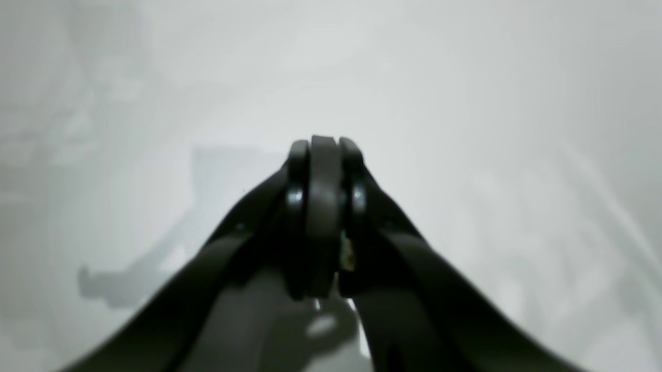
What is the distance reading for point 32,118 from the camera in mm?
204

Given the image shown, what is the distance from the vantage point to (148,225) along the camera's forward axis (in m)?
0.20

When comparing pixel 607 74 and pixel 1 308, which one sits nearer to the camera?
pixel 1 308

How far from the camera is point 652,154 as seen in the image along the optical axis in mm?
256

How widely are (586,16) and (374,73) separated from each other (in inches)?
6.52

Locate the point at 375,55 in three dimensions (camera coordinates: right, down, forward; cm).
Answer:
(2.9, -8.5, 24.5)

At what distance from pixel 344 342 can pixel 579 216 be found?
0.17 m

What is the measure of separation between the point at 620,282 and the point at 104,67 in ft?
1.12

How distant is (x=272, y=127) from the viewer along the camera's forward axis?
226 mm

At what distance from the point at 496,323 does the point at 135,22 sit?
0.835 ft

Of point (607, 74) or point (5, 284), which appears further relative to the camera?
point (607, 74)

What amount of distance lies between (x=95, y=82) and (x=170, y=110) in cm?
4.6

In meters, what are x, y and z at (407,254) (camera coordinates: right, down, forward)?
(0.015, 0.013, 0.072)

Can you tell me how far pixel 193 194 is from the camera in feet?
0.69

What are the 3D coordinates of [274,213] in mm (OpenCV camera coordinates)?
(-14, 7, 92)

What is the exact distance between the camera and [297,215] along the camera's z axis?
9.7 centimetres

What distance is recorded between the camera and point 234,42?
0.23 metres

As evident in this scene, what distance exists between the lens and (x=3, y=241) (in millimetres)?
192

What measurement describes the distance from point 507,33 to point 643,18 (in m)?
0.11

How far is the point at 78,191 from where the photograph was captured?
0.20 meters
